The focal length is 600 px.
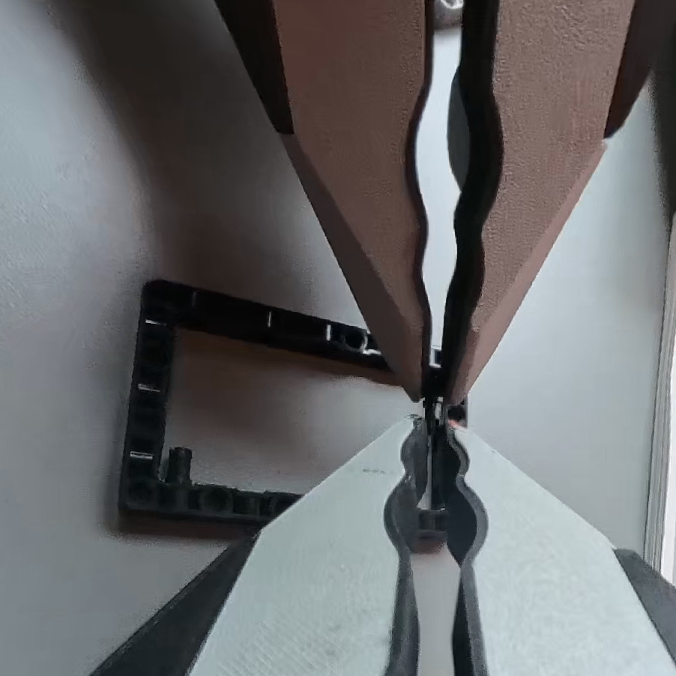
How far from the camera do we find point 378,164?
12.3cm

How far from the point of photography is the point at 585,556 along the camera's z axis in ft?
0.273

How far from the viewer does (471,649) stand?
0.226 ft

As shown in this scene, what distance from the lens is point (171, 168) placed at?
18.3cm

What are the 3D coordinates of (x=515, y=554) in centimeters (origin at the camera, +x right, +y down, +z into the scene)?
(2.8, 3.4, 8.5)

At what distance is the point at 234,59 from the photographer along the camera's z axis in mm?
203

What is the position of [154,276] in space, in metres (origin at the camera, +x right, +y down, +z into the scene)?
(-0.043, -0.011, 0.168)

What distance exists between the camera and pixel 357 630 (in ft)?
0.242

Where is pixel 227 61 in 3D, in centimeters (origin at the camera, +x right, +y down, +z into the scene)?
(-2.7, -7.1, 20.2)

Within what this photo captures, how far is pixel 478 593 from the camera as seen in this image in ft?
0.258

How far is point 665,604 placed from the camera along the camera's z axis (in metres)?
0.072

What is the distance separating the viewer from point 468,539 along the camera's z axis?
102mm
